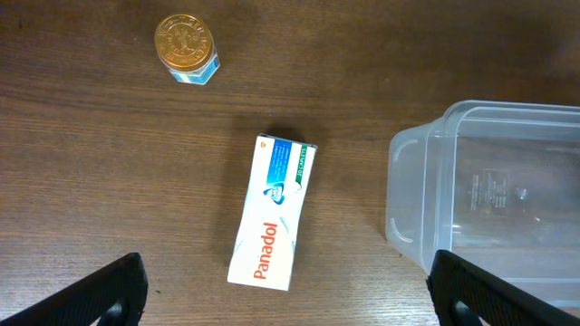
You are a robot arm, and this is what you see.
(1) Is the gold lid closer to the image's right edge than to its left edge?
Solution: no
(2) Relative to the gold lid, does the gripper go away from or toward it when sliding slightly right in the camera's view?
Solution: away from
